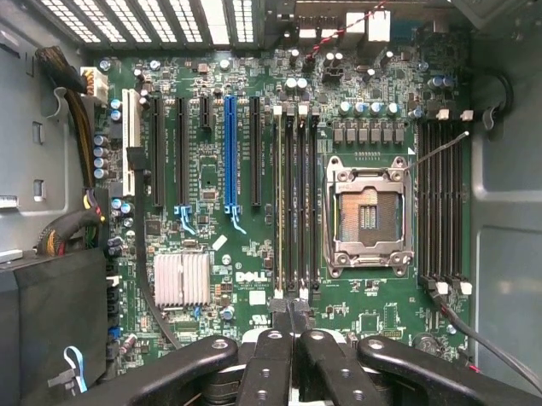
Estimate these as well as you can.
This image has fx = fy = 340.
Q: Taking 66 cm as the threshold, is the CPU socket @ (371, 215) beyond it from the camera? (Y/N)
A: N
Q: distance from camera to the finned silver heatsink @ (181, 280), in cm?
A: 27.5 cm
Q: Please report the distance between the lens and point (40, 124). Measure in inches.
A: 8.8 in
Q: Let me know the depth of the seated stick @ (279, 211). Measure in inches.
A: 10.9 in
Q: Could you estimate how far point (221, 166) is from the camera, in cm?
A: 28.4 cm
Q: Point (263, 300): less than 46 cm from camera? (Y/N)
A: Y
